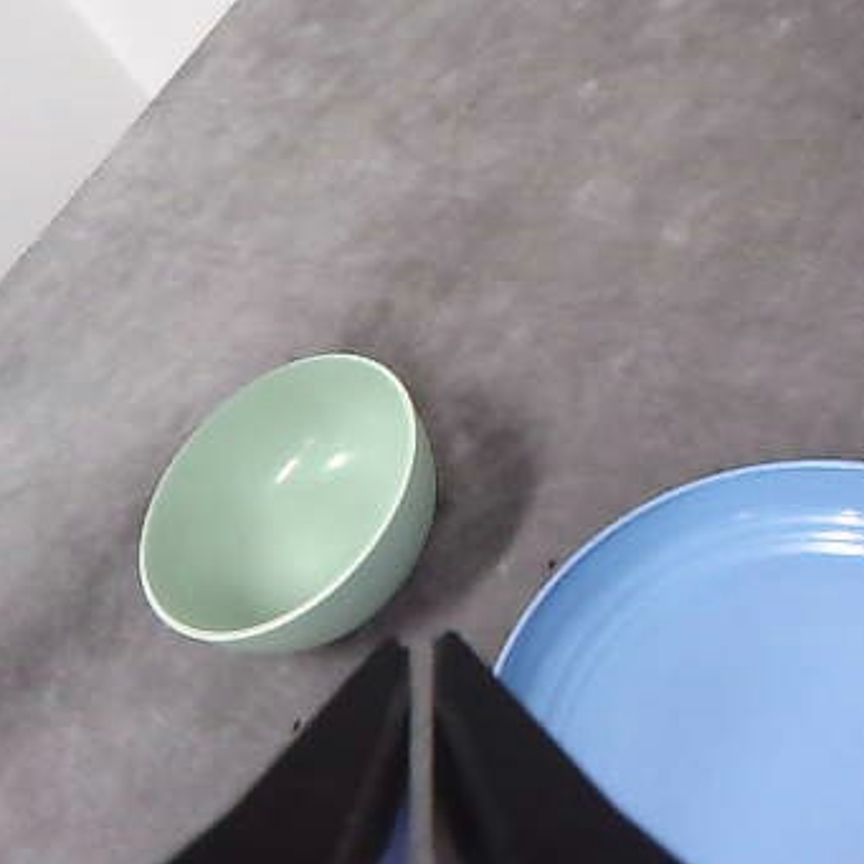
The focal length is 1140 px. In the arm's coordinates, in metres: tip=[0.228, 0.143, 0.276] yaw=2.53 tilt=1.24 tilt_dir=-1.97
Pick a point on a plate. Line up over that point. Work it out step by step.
Plate: at (852, 733)
Going straight down, the gripper lands: below the picture
Gap right in the picture: about 0.007 m
Gap up in the picture: about 0.111 m
Picture right, in the arm's axes = (cos(yaw), sin(yaw)) = (cos(2.53), sin(2.53)) = (-0.819, 0.574)
Picture up, in the arm's axes = (-sin(yaw), cos(yaw)) = (-0.574, -0.819)
Move = gap right * picture right + gap up * picture up = 0.007 * (-0.819, 0.574) + 0.111 * (-0.574, -0.819) = (-0.069, -0.087) m
Target = tip + move = (0.228, 0.143) + (-0.069, -0.087) = (0.159, 0.056) m
Length of the move = sqrt((-0.069)^2 + (-0.087)^2) = 0.111 m
Lined up already (within 0.02 m)? 0.111 >= 0.02, so no
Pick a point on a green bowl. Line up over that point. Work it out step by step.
Green bowl: at (287, 500)
Going straight down, the gripper lands: below the picture
Gap right in the picture: about -0.208 m
Gap up in the picture: about 0.286 m
Picture right, in the arm's axes = (cos(yaw), sin(yaw)) = (cos(2.53), sin(2.53)) = (-0.819, 0.574)
Picture up, in the arm's axes = (-sin(yaw), cos(yaw)) = (-0.574, -0.819)
Move = gap right * picture right + gap up * picture up = -0.208 * (-0.819, 0.574) + 0.286 * (-0.574, -0.819) = (0.006, -0.354) m
Target = tip + move = (0.228, 0.143) + (0.006, -0.354) = (0.234, -0.211) m
Length of the move = sqrt(0.006^2 + (-0.354)^2) = 0.354 m
Lined up already (within 0.02 m)? 0.354 >= 0.02, so no
